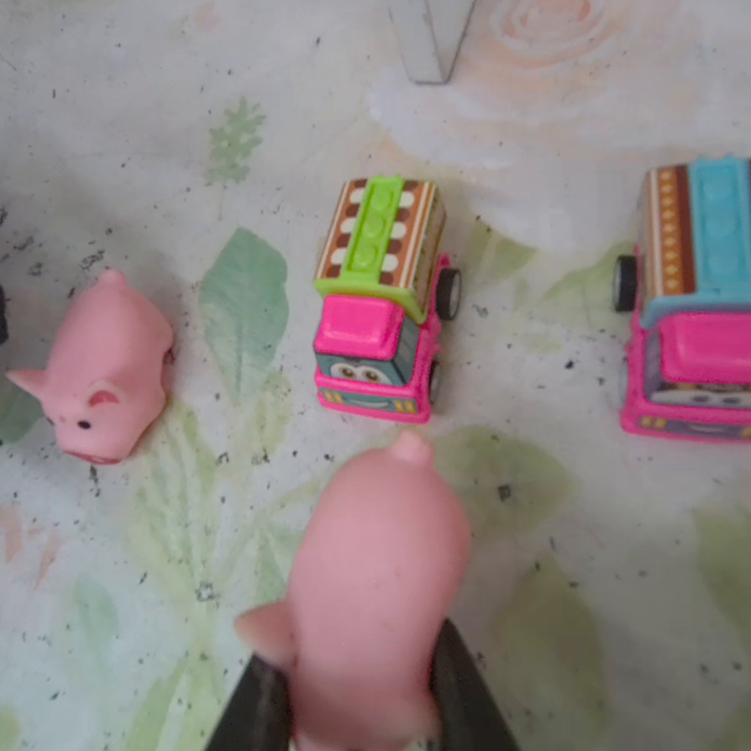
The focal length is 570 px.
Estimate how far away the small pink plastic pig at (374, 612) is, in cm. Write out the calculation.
True size ≈ 3.2 cm
Edge pixels: (273, 665), (464, 567)
Size in pixels = √((464 - 273)² + (665 - 567)²) = 215 px
Distance from the camera = focal length · true size / size in pixels = 570 · 3.2 / 215 = 8.5 cm
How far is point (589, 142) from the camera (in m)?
0.160
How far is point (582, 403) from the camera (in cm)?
13.6
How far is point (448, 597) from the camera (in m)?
0.088
